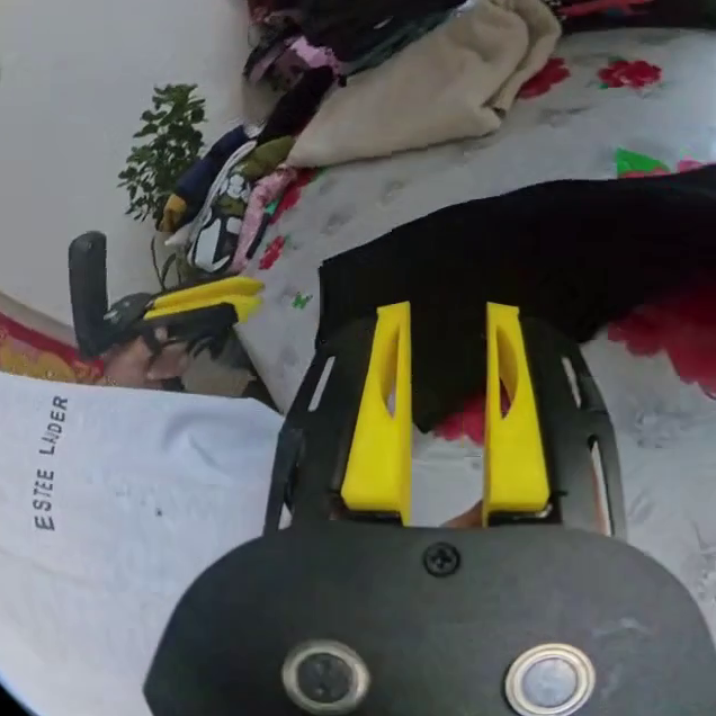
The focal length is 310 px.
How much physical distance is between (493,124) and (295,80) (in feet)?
3.44

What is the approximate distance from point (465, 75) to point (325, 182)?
323 millimetres

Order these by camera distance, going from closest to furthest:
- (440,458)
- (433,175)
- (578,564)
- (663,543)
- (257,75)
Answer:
(578,564), (663,543), (440,458), (433,175), (257,75)

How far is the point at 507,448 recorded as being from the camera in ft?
0.21

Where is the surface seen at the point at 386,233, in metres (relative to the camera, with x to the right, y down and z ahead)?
(0.032, -0.155, 0.375)

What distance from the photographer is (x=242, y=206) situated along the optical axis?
618mm

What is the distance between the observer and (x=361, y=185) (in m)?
0.45

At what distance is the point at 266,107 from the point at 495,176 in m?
1.29

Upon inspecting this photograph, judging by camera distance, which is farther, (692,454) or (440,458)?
(440,458)

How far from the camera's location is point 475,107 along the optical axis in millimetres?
271

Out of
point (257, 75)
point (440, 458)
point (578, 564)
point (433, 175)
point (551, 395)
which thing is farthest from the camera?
point (257, 75)

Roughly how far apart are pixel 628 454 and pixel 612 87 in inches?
15.20

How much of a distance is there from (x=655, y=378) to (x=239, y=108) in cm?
151.2

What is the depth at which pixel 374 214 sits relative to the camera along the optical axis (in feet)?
1.32

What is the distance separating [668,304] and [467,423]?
0.17m

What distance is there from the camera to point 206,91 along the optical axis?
91.3 cm

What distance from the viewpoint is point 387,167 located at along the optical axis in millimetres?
419

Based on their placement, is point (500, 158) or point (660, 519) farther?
point (500, 158)

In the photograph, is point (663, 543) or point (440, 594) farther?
point (663, 543)

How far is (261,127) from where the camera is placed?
1.01 metres

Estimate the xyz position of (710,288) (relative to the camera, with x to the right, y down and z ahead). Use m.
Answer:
(0.232, -0.038, 0.118)

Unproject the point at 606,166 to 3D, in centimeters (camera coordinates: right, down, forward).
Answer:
(21.7, -17.1, 18.8)

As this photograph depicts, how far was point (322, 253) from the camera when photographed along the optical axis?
463 mm
